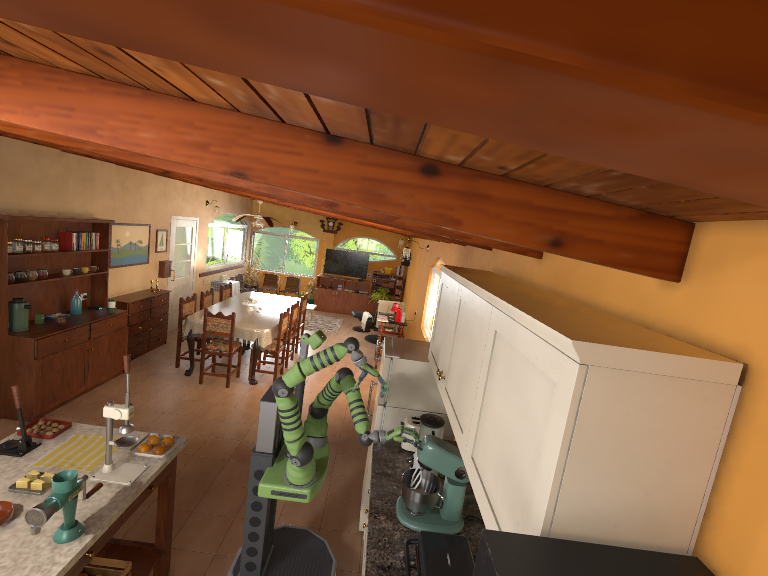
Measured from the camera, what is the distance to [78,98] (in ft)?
2.86

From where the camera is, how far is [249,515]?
6.774ft

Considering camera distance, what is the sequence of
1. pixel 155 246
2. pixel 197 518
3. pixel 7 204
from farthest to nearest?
pixel 155 246, pixel 7 204, pixel 197 518

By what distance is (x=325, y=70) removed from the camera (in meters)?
0.12

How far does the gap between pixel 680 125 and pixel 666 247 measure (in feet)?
3.35

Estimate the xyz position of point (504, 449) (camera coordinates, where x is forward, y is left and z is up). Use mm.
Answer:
(1062, -344, -461)

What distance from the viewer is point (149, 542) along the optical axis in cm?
255.8

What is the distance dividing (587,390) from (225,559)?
2.83 metres

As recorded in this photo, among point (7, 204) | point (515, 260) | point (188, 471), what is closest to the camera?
point (515, 260)

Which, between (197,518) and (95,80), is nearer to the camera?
(95,80)

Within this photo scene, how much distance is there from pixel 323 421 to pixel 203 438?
7.200ft

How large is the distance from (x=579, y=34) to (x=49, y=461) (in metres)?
2.73

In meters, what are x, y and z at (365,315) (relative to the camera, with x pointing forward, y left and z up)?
(7.842, 0.390, -0.580)

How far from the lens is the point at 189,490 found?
3.08 meters

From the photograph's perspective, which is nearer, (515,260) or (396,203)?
(396,203)

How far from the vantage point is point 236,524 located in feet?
9.21

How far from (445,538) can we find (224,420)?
3.28m

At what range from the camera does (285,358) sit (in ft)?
19.17

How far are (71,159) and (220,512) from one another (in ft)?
13.64

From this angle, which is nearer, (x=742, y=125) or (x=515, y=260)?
(x=742, y=125)

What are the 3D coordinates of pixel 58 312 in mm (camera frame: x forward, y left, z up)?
(4255, 3723, -280)

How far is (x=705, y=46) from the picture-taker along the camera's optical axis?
0.09m

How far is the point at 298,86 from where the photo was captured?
14.5 centimetres
